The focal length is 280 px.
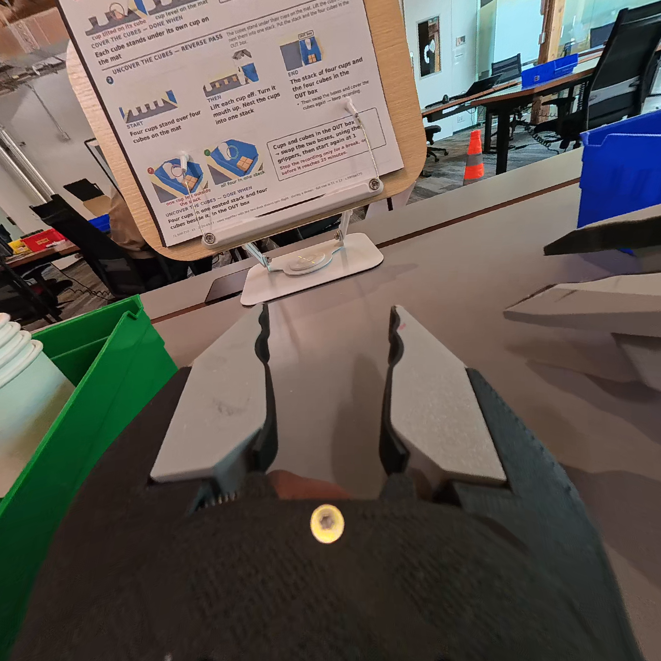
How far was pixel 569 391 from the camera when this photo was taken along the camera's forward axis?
0.591ft

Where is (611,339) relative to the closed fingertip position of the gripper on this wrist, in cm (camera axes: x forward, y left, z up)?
(4.9, -20.5, -2.1)

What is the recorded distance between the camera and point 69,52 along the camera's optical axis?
0.272 meters

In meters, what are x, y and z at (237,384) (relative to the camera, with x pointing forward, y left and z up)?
(0.084, 0.028, -0.016)

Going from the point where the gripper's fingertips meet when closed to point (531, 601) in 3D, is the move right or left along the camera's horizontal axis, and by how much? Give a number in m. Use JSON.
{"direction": "right", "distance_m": 0.030}

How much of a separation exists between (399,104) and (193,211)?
25.7cm

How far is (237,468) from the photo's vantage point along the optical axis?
2.59 inches

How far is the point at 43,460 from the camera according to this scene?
11.6 centimetres

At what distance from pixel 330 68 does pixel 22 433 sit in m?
0.408

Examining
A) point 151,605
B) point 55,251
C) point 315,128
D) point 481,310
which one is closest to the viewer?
point 151,605

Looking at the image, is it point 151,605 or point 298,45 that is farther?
point 298,45

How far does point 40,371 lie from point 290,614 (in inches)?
9.35

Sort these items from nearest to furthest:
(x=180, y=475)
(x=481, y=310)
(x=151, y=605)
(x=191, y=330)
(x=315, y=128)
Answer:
(x=151, y=605) < (x=180, y=475) < (x=481, y=310) < (x=315, y=128) < (x=191, y=330)

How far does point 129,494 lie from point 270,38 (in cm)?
39.9

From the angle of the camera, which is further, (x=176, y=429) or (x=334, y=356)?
(x=334, y=356)

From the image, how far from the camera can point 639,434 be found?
0.496 ft

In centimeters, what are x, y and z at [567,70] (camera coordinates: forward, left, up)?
(206.2, -176.0, 193.7)

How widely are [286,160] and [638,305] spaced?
1.036 ft

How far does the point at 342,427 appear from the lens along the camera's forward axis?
206mm

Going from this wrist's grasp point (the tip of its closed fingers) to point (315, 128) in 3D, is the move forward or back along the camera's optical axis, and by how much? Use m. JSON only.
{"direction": "forward", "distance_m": 0.150}

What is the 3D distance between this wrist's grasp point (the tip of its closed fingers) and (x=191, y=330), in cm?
31.7

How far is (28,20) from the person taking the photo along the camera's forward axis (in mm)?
3371

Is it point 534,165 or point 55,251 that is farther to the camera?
point 55,251

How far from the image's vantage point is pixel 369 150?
0.306 meters

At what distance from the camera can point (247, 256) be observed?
2.550 m

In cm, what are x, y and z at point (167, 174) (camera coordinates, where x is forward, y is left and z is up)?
(30.1, 17.7, 17.0)

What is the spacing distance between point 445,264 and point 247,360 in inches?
12.88
